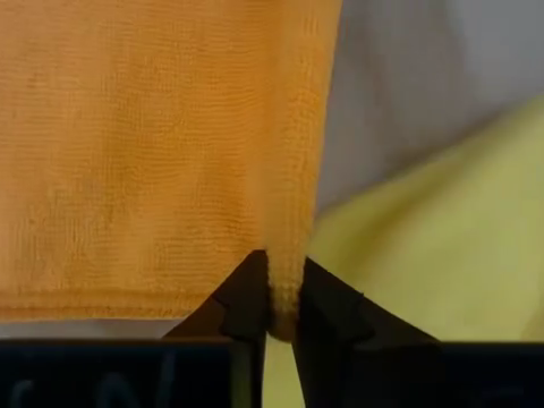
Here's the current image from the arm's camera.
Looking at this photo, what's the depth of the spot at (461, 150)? About 15.8 cm
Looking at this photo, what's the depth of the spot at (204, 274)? About 12.3 cm
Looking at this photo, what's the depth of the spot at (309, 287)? About 8.1 cm
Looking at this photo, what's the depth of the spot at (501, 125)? About 16.3 cm
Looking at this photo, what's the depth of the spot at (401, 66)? About 16.9 cm
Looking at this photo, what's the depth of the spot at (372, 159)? About 16.1 cm
